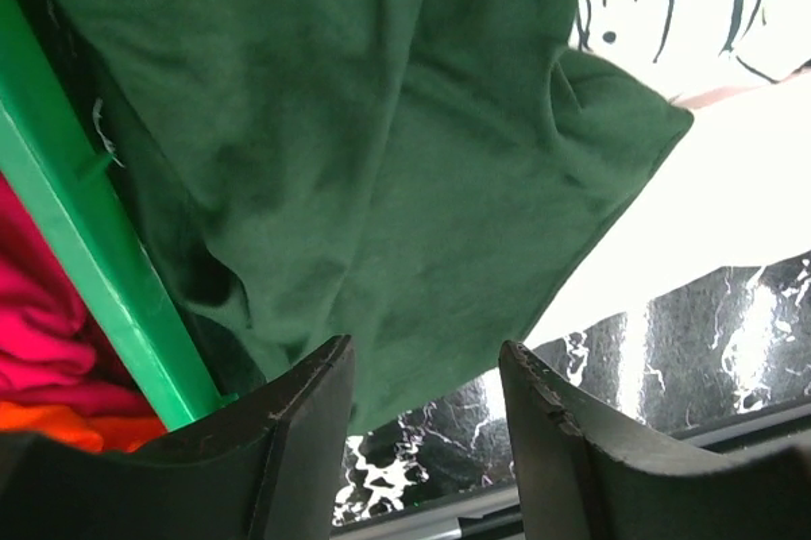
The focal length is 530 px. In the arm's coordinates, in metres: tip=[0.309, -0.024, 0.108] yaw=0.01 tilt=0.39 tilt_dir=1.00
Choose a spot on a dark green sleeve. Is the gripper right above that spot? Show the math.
Dark green sleeve: at (373, 150)
Going straight down, the gripper lands at: (383, 224)
Error right in the picture ≈ -0.004 m
Error up in the picture ≈ 0.034 m
Picture right, in the arm's axes = (cos(yaw), sin(yaw)) = (cos(0.01), sin(0.01)) = (1.000, 0.010)
Picture up, in the arm's axes = (-sin(yaw), cos(yaw)) = (-0.010, 1.000)
Move = error right * picture right + error up * picture up = -0.004 * (1.000, 0.010) + 0.034 * (-0.010, 1.000) = (-0.004, 0.034) m
Target = tip + move = (0.309, -0.024) + (-0.004, 0.034) = (0.305, 0.010) m
Length of the move = sqrt((-0.004)^2 + 0.034^2) = 0.034 m
Lined up (within 0.02 m)? 0.034 >= 0.02, so no
